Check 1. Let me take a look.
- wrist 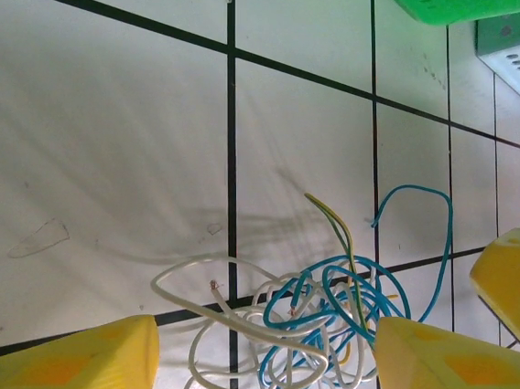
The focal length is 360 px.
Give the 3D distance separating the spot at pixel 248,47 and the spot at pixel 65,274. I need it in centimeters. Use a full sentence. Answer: The distance from the spot at pixel 248,47 to the spot at pixel 65,274 is 10.9 cm.
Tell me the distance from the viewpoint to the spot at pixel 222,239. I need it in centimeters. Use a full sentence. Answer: The depth at the spot at pixel 222,239 is 13.8 cm.
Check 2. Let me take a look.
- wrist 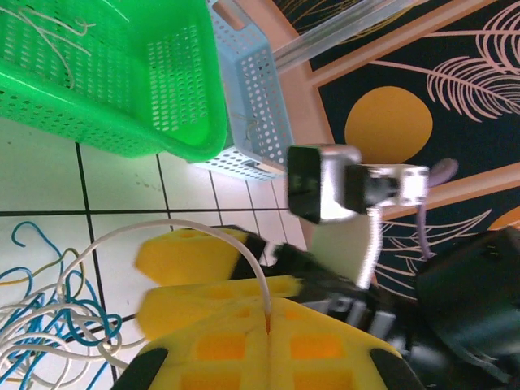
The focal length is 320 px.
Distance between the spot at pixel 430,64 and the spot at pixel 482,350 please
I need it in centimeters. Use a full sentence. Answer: The spot at pixel 430,64 and the spot at pixel 482,350 are 65.7 cm apart.
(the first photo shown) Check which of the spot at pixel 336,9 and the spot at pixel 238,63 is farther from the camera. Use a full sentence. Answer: As for the spot at pixel 336,9 and the spot at pixel 238,63, the farther away is the spot at pixel 336,9.
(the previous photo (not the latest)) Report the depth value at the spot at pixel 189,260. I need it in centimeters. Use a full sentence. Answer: The z-distance from the camera to the spot at pixel 189,260 is 12.9 cm.
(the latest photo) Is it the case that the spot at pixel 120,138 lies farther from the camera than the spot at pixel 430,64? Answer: No
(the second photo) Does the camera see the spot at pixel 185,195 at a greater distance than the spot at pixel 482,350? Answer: Yes
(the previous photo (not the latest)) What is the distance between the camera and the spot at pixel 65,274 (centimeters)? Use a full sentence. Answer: Measured from the camera, the spot at pixel 65,274 is 10.4 cm away.
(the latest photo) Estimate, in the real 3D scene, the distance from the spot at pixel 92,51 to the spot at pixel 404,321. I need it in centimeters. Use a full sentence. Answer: As the crow flies, the spot at pixel 92,51 to the spot at pixel 404,321 is 37.7 cm.
